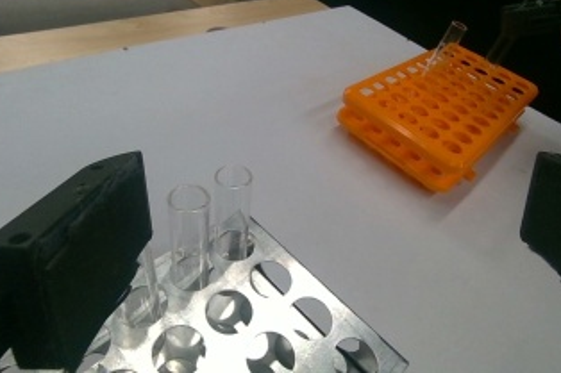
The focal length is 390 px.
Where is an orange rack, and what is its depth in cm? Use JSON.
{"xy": [433, 115], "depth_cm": 35.5}
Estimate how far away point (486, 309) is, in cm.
27.2
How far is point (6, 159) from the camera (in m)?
0.275
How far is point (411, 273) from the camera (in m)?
0.280
